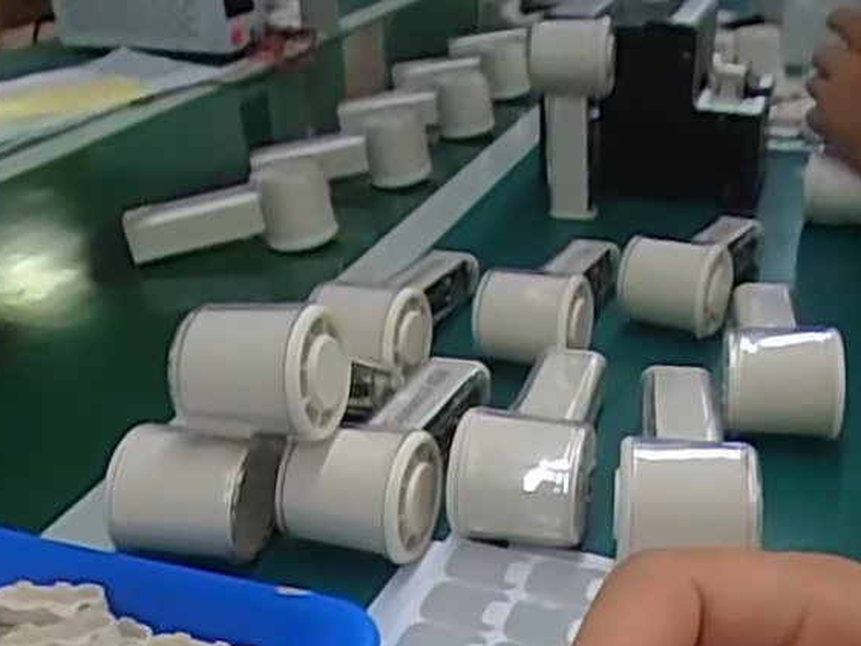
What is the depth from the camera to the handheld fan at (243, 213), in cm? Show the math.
Edges: (125, 236), (332, 200)
Physical size across the view ≈ 15.6 cm
Size in the image = √((332 - 125)² + (236 - 200)²) = 210 px
Focal length ≈ 1070 px
Depth = focal length × physical size / size in the image = 1070 × 15.6 / 210 = 79.5 cm
